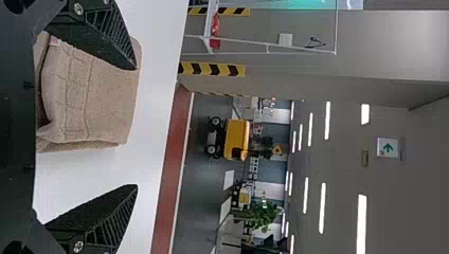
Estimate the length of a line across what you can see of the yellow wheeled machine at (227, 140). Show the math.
Real size ≈ 71.8 cm
Edge pixels: (226, 158), (230, 120)
Apparent size = sqrt((230 - 226)^2 + (158 - 120)^2) = 38 px
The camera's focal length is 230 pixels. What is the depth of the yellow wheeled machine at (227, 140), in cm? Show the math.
Distance = focal length * real size / apparent size = 230 * 71.8 / 38 = 434.6 cm
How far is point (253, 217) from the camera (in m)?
8.55
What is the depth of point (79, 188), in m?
0.34
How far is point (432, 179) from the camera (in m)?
2.29
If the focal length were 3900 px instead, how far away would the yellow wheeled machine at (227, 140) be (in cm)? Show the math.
Distance = focal length * real size / apparent size = 3900 * 71.8 / 38 = 7368.9 cm
